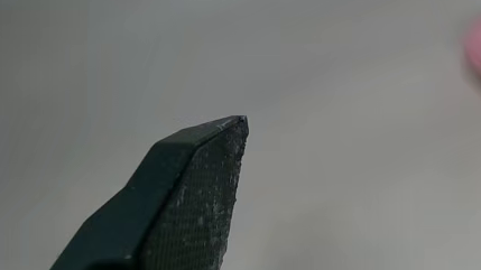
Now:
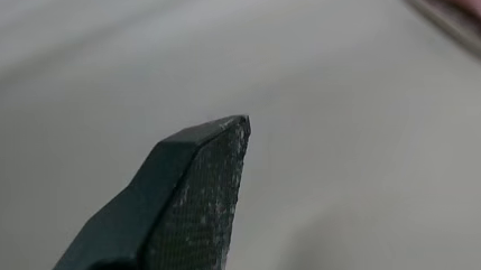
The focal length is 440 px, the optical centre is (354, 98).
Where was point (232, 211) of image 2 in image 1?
on the gripper
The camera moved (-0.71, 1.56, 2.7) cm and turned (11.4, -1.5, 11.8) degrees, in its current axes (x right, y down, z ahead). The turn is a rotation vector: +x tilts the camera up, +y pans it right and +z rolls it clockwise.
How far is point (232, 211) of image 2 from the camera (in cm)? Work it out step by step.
Match in image 1: it moves with the camera, so can't triangulate
Estimated depth ≈ 9.1 cm
